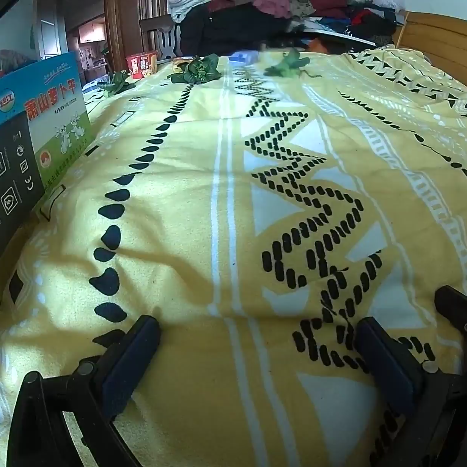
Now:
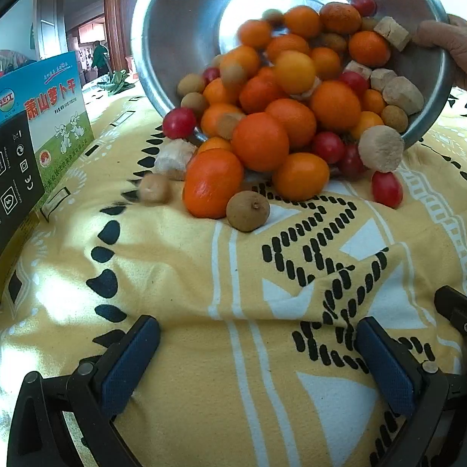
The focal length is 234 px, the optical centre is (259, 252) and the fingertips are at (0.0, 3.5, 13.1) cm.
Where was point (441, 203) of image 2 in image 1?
[441, 202]
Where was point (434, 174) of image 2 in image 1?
[434, 174]
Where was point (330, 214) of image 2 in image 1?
[335, 215]
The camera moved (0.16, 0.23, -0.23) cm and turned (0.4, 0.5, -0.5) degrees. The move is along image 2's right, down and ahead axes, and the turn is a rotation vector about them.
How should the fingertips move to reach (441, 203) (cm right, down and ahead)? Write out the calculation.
Match in image 1: (441, 202)
Lens distortion: too large to triangulate
Depth by eye ≈ 15.1 cm
Right of the camera ≈ 15.4 cm
Down from the camera ≈ -4.2 cm
From the fingertips = (right, down, depth) - fingertips = (15.4, -4.2, 15.1) - (0.0, 3.5, 13.1) = (15.4, -7.7, 2.0) cm
Would closing now pinch that exact spot? no
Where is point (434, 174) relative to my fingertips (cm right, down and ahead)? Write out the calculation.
Match in image 1: (434, 174)
Lens distortion: too large to triangulate
Depth by eye ≈ 17.5 cm
Right of the camera ≈ 17.4 cm
Down from the camera ≈ -7.8 cm
From the fingertips = (right, down, depth) - fingertips = (17.4, -7.8, 17.5) - (0.0, 3.5, 13.1) = (17.4, -11.3, 4.4) cm
Would closing now pinch that exact spot? no
